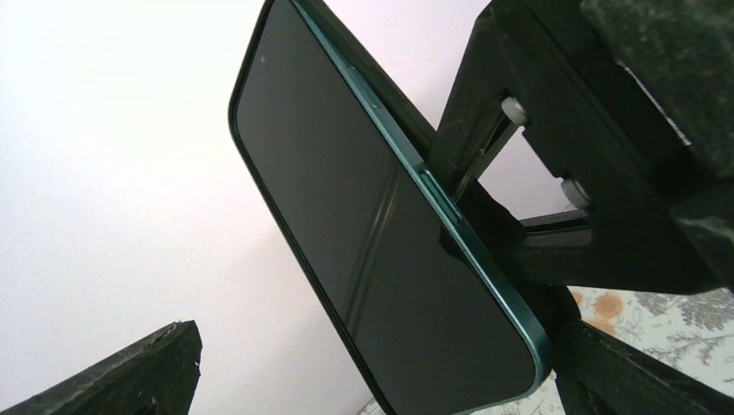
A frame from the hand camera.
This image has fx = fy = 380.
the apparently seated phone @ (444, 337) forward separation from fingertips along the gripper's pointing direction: 0.3in
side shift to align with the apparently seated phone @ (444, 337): Right by 0.8in
